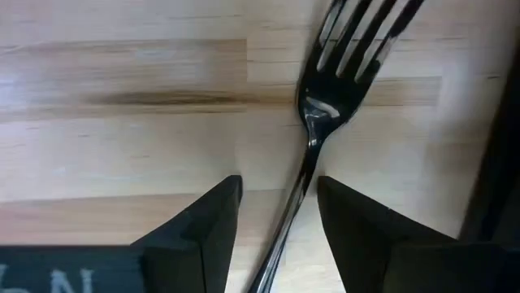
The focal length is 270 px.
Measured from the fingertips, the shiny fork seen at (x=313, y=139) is 2.5 centimetres away.
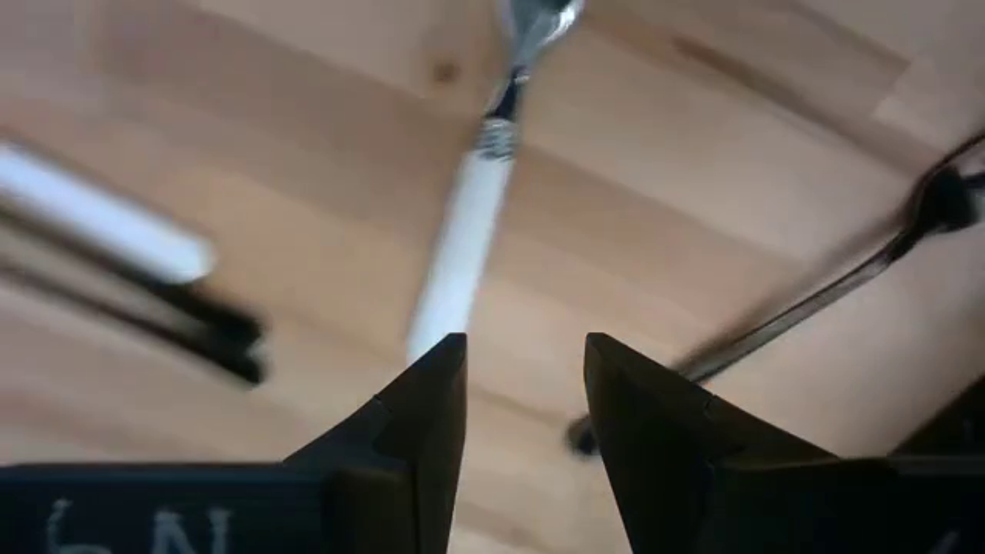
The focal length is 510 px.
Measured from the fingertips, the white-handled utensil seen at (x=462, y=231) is 6.3 centimetres away.
